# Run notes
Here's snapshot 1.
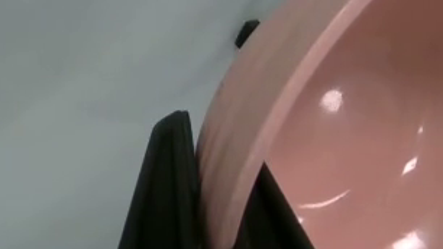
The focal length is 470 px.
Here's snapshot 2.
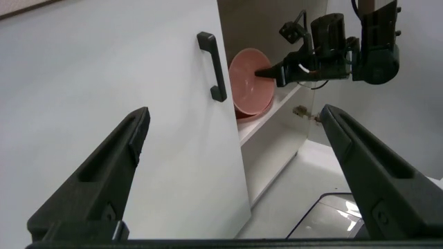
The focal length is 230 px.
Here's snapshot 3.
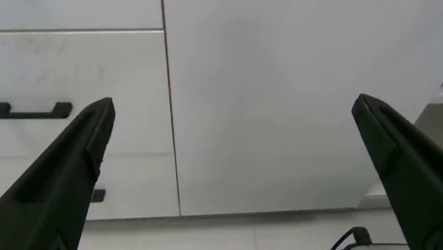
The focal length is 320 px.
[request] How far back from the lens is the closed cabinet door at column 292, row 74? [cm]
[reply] Around 41.1 cm
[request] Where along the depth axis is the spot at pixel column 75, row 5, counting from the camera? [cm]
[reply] Around 32.2 cm
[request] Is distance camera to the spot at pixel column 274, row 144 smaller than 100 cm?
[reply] Yes
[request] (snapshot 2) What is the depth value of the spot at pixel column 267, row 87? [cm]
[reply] Around 55.2 cm
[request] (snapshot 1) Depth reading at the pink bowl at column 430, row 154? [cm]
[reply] Around 17.7 cm
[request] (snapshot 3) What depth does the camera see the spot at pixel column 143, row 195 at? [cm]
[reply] Around 57.1 cm
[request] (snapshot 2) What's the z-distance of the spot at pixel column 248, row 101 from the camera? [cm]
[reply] Around 54.3 cm
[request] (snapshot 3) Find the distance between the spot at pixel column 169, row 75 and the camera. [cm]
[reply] Around 39.0 cm
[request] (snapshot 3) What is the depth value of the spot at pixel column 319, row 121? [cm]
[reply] Around 48.1 cm
